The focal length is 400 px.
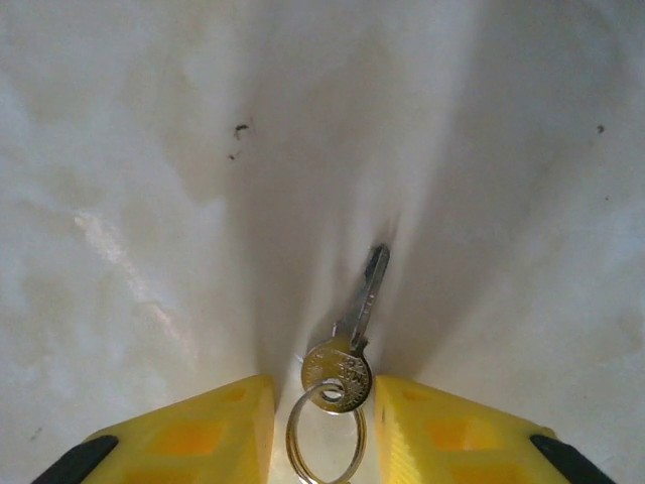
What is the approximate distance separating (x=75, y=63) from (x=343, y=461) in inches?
4.31

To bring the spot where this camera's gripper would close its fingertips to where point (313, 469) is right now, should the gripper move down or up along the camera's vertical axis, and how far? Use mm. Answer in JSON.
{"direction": "down", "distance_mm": 19}

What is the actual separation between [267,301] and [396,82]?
0.056 meters

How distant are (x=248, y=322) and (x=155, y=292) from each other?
2.2 cm

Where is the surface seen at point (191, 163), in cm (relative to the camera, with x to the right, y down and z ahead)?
(-2.9, -1.8, 8.7)

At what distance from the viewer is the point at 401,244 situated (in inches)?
3.53

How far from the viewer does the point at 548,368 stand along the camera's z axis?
93mm

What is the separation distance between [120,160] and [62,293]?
0.111 feet

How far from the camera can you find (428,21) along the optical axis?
0.084m

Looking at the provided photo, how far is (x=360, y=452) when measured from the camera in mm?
95

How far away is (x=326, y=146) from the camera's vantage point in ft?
0.285

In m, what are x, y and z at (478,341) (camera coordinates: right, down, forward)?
(0.036, 0.022, 0.092)

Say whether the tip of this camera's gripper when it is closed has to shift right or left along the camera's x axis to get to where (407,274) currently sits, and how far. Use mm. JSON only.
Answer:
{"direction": "right", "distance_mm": 19}

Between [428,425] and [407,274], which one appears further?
[407,274]

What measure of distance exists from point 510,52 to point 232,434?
94 millimetres

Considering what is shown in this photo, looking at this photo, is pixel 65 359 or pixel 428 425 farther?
pixel 65 359

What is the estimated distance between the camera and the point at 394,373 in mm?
93

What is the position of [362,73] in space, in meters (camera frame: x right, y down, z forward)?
(0.009, -0.037, 0.085)

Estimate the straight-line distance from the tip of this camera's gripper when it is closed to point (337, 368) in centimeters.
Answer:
0.8

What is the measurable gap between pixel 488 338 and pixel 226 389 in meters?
0.060

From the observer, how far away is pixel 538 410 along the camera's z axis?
94 mm

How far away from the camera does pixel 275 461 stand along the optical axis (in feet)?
0.318

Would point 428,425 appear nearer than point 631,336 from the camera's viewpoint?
Yes

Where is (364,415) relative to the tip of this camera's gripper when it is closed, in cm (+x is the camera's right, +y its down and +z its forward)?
(0.9, 0.5, 0.1)

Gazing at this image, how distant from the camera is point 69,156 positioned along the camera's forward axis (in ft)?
0.286
